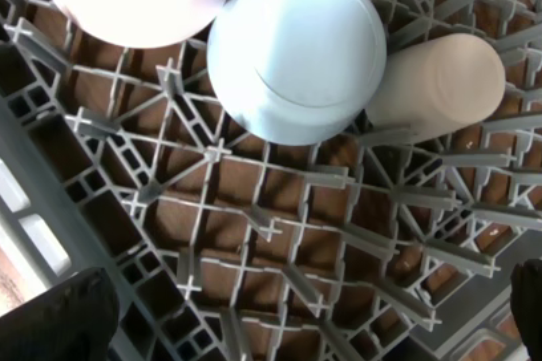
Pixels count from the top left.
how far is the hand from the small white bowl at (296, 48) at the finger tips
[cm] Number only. 17.9
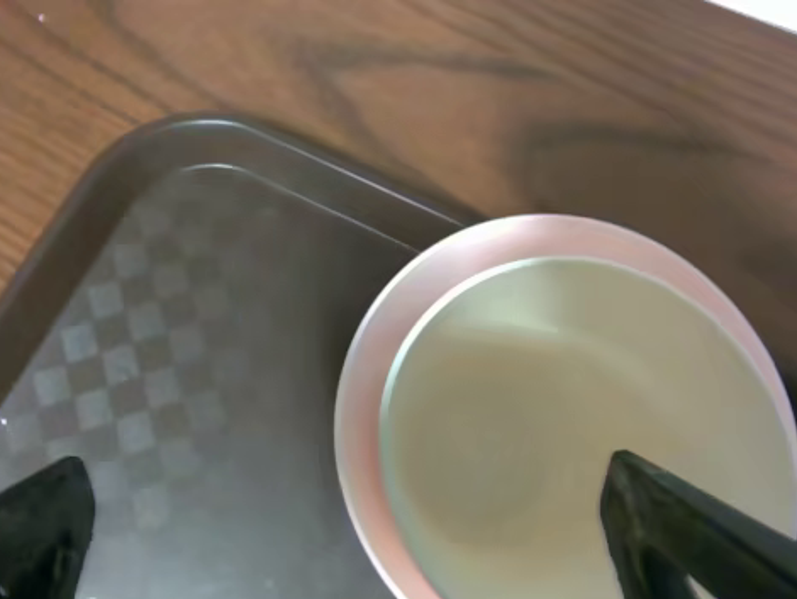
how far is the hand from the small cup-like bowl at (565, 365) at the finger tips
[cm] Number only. 10.7
